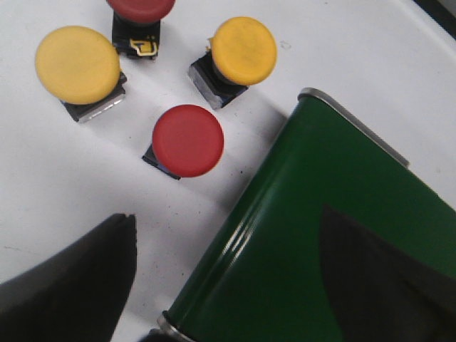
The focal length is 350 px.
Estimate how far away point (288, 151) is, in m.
0.21
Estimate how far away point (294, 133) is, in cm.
21.1
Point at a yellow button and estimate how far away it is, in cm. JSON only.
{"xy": [76, 60], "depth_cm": 17.0}
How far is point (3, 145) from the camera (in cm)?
22.6
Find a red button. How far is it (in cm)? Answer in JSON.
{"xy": [187, 137], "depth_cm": 18.4}
